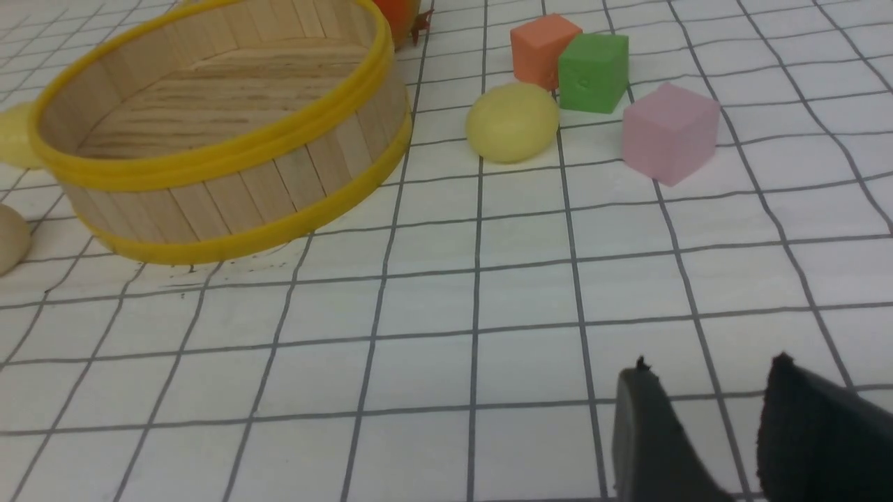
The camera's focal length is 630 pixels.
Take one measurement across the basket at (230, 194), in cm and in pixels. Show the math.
True size ≈ 21.9 cm
Opposite edges: (30, 142), (412, 119)
Size in pixels = √((412 − 30)² + (142 − 119)²) = 383 px
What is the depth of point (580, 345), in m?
0.28
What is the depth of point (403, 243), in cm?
34.6
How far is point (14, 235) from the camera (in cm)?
38.6
